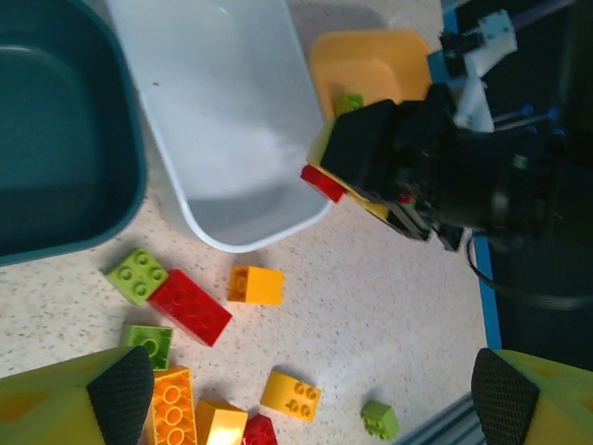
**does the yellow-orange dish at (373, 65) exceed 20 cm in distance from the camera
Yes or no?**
yes

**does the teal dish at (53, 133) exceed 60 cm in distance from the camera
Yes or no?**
no

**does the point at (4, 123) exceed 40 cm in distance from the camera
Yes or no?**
no

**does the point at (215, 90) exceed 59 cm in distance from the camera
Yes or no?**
no

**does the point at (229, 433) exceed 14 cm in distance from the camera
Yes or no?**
yes

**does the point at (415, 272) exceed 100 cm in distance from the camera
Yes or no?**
no

